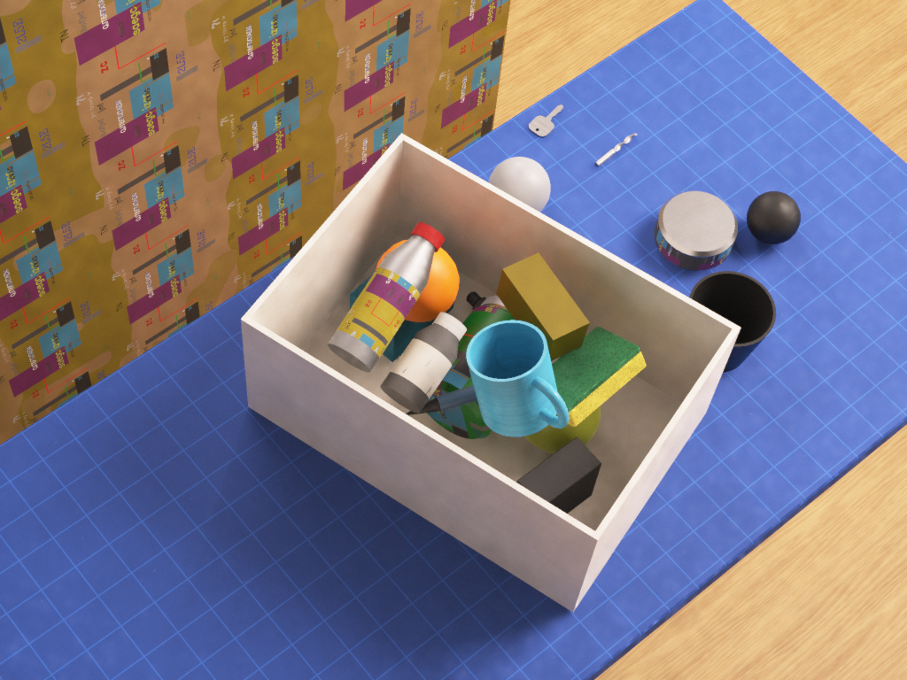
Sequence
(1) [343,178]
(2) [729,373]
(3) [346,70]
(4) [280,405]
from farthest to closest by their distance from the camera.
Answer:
(1) [343,178] > (3) [346,70] > (2) [729,373] > (4) [280,405]

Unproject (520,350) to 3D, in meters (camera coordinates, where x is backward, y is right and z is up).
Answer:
(-1.570, 0.062, -0.009)

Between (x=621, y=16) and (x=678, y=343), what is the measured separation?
5.069 feet

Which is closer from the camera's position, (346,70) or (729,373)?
(729,373)

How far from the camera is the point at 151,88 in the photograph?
1.990 meters

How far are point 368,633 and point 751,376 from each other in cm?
48.0

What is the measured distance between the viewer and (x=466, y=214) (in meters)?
1.697

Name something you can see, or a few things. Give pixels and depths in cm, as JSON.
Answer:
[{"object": "bottle", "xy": [386, 299], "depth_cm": 155.9}, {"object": "key", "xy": [544, 123], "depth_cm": 189.2}]

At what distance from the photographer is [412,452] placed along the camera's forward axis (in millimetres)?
1548

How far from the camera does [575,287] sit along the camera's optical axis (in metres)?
1.680

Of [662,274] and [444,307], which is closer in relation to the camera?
[444,307]

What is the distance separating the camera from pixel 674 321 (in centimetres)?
162.4

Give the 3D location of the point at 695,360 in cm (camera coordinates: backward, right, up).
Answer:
(-165.3, 23.5, -2.0)

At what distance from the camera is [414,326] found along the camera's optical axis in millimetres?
1709

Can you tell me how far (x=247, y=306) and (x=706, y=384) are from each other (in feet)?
1.593

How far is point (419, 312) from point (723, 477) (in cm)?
34.6

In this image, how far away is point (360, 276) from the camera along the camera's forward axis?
1.772 metres

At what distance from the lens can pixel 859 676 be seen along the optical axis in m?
2.472
